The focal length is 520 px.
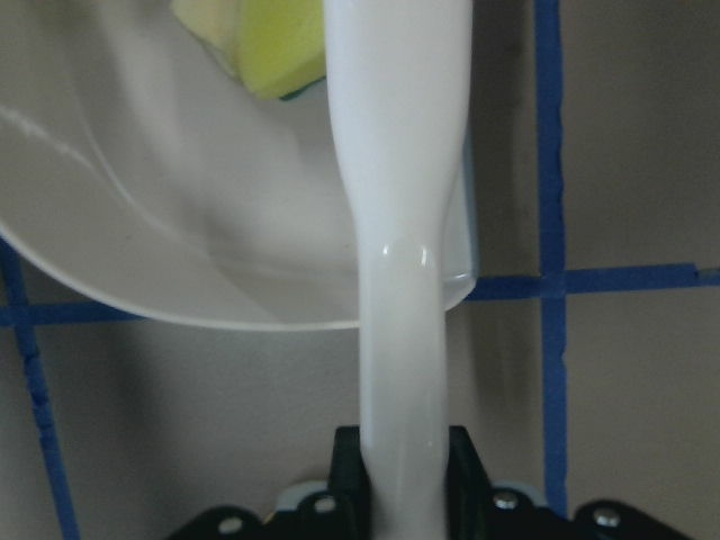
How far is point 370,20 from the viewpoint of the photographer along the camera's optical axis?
13.3 centimetres

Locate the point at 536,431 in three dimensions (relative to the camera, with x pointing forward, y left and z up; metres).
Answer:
(0.225, -0.073, -0.071)

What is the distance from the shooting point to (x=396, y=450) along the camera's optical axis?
134mm

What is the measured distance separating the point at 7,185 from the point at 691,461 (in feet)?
0.955

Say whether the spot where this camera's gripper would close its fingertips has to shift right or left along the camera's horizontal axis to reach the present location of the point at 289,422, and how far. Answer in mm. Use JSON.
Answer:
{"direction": "left", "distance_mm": 46}

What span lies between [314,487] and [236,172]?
0.145 metres

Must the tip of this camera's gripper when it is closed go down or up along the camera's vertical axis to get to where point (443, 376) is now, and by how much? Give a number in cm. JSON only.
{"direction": "up", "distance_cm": 3.1}

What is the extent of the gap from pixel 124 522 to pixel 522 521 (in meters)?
0.231

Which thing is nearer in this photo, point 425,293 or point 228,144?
point 425,293

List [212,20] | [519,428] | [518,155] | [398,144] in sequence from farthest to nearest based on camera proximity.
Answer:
[519,428], [518,155], [212,20], [398,144]

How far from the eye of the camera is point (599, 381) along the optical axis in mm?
217

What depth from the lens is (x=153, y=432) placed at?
24.7 cm

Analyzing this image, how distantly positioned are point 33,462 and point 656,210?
0.311 metres

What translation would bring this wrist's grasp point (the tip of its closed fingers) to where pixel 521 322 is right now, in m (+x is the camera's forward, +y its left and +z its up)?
(0.056, -0.053, 0.037)

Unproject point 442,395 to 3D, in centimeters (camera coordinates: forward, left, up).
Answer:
(13.7, -2.0, -3.4)

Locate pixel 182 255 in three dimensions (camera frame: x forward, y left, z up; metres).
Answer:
(0.208, 0.074, 0.004)

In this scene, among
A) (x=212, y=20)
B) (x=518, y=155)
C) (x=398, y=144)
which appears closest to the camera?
(x=398, y=144)

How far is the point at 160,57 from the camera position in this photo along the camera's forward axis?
202 millimetres

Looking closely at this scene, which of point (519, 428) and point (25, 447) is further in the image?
point (25, 447)

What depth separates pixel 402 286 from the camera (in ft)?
0.448

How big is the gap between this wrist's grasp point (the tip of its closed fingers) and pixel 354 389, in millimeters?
73

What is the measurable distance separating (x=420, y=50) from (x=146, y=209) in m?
0.133

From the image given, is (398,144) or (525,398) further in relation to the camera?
(525,398)

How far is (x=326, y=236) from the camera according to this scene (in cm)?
20.9

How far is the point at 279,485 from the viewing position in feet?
0.803

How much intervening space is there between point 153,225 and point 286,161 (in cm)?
6.0

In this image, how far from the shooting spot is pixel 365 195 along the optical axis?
13.9cm
